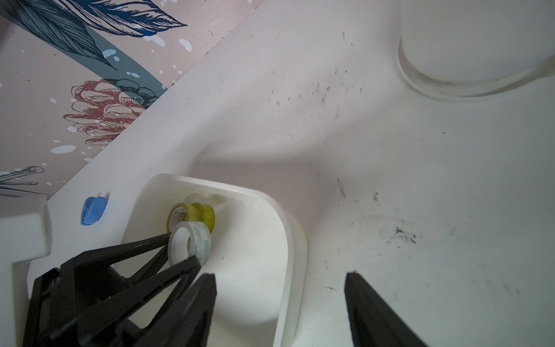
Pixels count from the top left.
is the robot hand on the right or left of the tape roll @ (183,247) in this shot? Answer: Right
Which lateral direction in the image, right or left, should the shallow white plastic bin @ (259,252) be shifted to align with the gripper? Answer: Right
